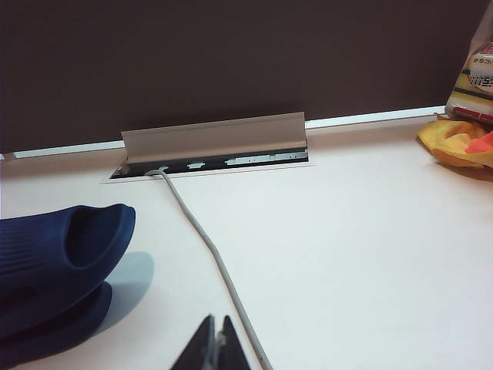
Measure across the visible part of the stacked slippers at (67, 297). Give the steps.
Actual span ≈ 14.1 cm
Edge pixels: (67, 208), (67, 349)
Span in pixels = 349 - 208 = 141 px
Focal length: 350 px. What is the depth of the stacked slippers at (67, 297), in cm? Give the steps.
Distance = focal length × actual span / span in pixels = 350 × 14.1 / 141 = 35.0 cm
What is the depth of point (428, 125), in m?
0.593
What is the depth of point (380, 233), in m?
0.427
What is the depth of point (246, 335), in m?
0.334
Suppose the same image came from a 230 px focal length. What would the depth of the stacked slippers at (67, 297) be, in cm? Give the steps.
Distance = focal length × actual span / span in pixels = 230 × 14.1 / 141 = 23.0 cm
